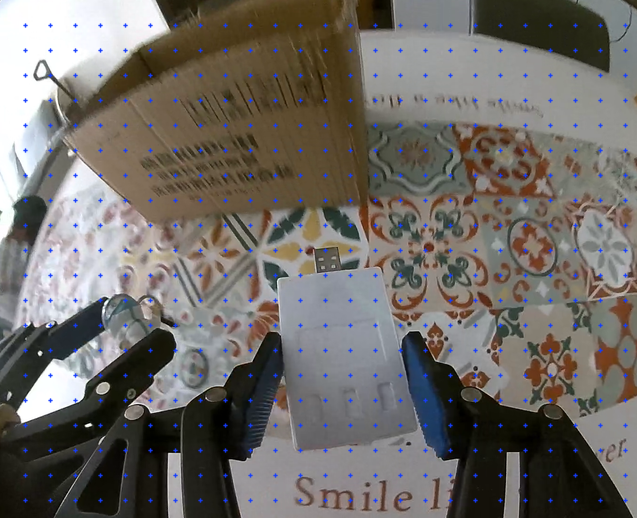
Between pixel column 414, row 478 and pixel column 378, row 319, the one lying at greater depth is pixel column 414, row 478.
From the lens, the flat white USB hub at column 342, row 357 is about 10.4 centimetres away.
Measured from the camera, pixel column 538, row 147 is 22.7 centimetres away.
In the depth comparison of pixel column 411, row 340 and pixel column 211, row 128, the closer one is pixel column 411, row 340.
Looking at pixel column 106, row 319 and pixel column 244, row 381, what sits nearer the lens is pixel column 244, row 381.
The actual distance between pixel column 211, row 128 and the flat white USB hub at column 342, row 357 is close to 15.5 centimetres.
